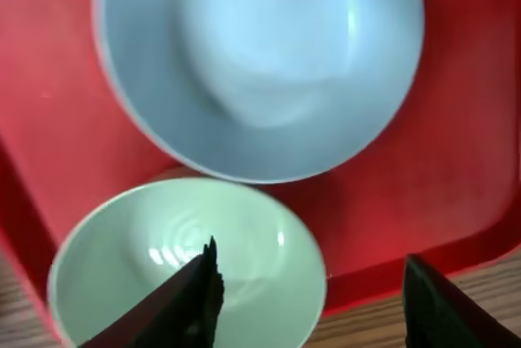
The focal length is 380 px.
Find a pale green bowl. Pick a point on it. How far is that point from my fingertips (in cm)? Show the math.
Where the fingertips would meet: pixel (308, 273), depth: about 9.5 cm
Pale green bowl: pixel (151, 227), depth: about 20.2 cm
Forward = object depth - fingertip depth = 20.2 - 9.5 = 10.7 cm
Right of the fingertips: about -8.6 cm
Down from the fingertips: about 1.4 cm
Total distance = sqrt(forward^2 + right^2 + down^2) = sqrt(10.7^2 + (-8.6)^2 + 1.4^2) = 13.8 cm
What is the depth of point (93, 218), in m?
0.163
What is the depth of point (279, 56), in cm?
18.7
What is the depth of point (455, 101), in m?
0.215
